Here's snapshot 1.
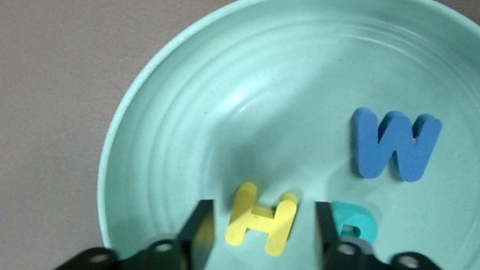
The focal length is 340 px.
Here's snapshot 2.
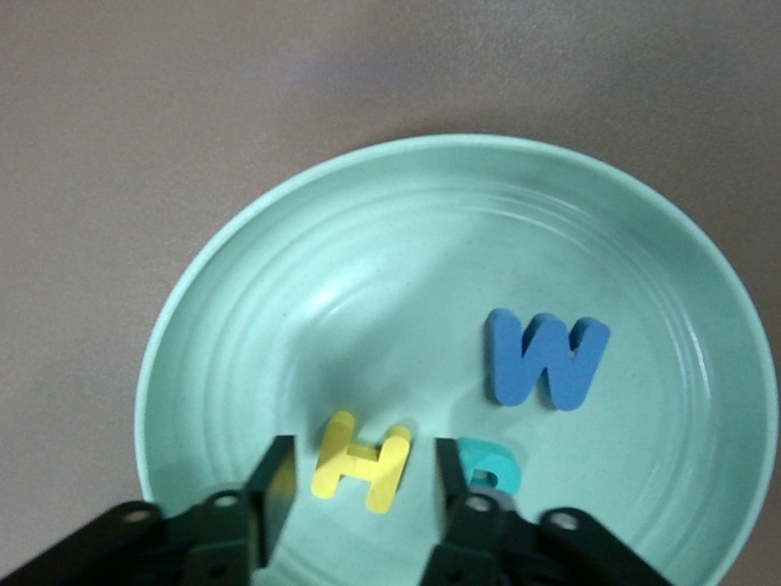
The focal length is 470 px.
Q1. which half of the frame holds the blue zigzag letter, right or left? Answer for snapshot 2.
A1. Right

